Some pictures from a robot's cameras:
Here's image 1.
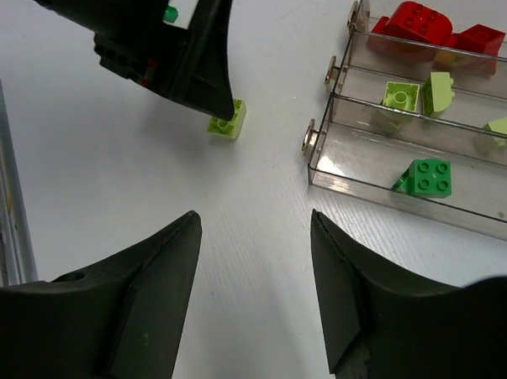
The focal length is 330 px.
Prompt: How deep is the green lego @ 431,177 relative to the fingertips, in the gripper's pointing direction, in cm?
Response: Approximately 11.0 cm.

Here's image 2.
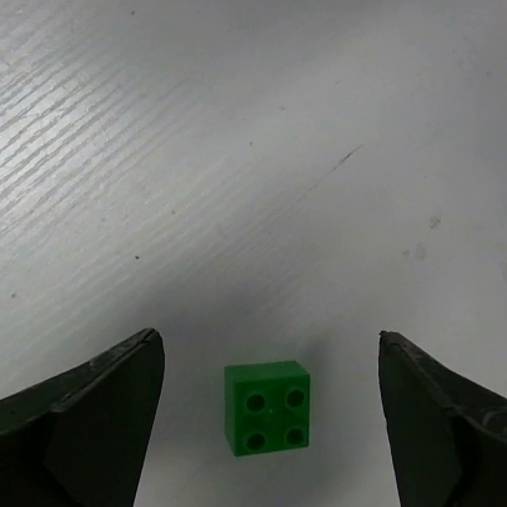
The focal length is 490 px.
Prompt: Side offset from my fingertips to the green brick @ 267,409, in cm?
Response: 0.2 cm to the left.

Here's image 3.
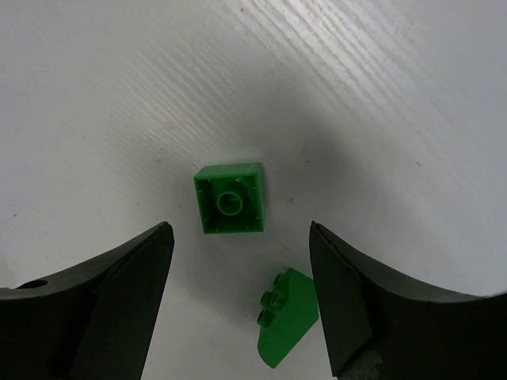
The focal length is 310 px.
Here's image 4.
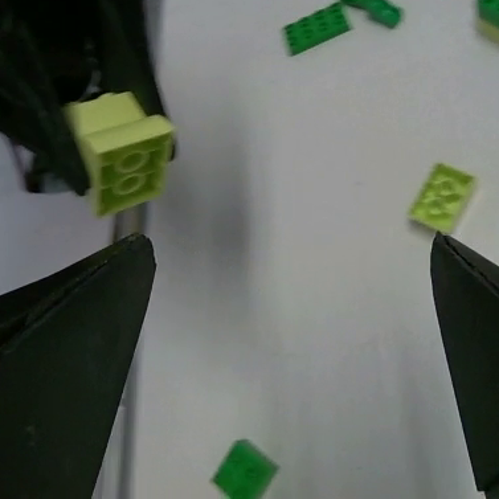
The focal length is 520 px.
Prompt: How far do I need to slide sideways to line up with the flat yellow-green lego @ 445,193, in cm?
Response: 10.0 cm to the right.

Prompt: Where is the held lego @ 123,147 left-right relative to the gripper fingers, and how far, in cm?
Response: 6.7 cm to the left.

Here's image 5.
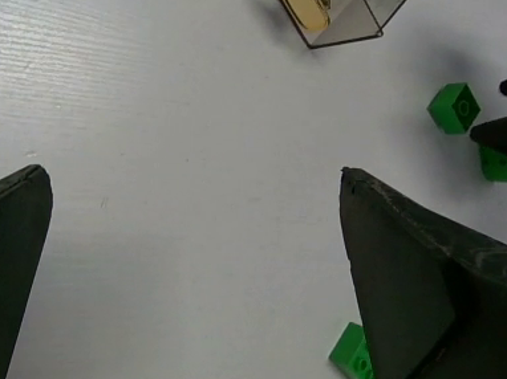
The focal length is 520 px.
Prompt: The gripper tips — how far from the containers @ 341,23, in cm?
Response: Approximately 22.4 cm.

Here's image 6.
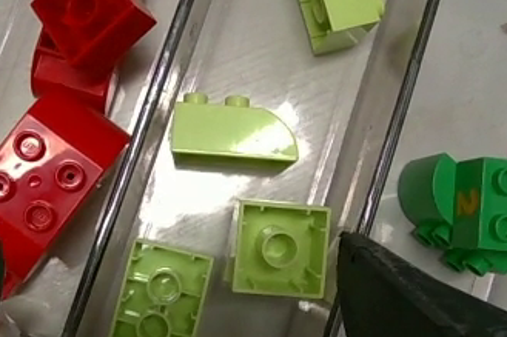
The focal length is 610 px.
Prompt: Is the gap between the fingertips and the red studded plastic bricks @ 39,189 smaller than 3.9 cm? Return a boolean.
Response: False

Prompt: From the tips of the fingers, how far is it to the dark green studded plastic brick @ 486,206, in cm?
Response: Approximately 12.0 cm.

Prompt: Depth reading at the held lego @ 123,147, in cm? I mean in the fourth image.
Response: Approximately 19.7 cm.

